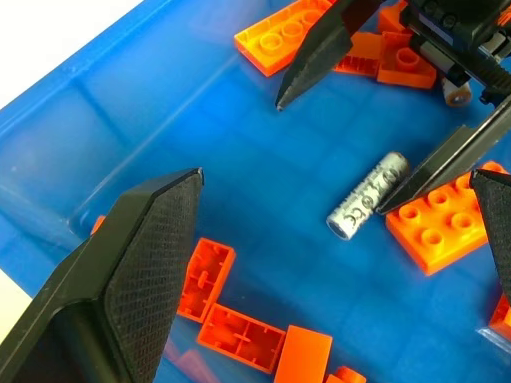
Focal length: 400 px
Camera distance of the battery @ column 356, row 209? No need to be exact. around 0.18m
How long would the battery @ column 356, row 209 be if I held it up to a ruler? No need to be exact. around 0.05m
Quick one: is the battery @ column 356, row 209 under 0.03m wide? yes
